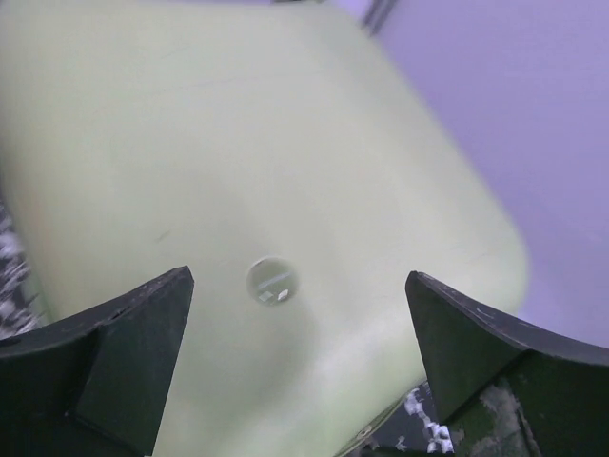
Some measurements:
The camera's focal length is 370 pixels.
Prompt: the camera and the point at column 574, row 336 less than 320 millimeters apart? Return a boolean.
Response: false

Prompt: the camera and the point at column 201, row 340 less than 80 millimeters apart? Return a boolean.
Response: false

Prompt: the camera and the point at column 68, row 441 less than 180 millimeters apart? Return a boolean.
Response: true

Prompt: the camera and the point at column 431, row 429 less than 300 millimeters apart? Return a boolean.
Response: false

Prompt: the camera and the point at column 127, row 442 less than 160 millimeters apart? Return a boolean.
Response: true

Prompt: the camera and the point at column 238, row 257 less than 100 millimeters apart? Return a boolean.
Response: false

